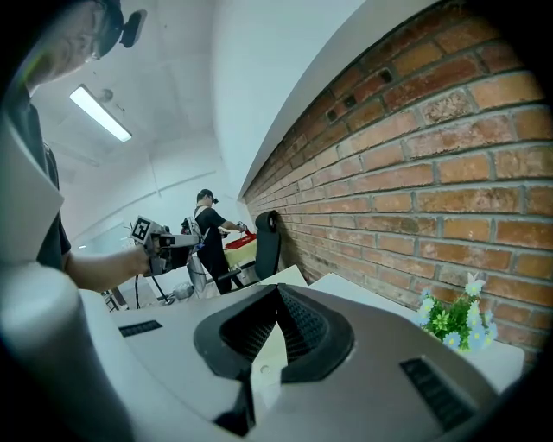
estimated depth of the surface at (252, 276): 230.5 centimetres
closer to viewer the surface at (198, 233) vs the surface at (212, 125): the surface at (198, 233)
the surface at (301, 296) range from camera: 8.6 centimetres
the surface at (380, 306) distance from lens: 32.3 centimetres
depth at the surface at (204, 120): 207.4 centimetres
